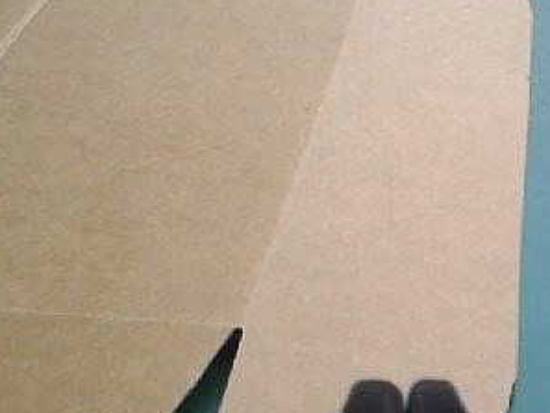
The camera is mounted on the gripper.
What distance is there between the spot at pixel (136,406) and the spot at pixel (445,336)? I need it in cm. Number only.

9.8

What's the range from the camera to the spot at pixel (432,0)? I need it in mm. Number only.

465

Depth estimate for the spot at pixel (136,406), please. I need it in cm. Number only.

28.2

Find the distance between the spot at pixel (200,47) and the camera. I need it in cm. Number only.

44.2

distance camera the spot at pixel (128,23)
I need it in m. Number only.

0.461

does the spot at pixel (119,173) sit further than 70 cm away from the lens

no

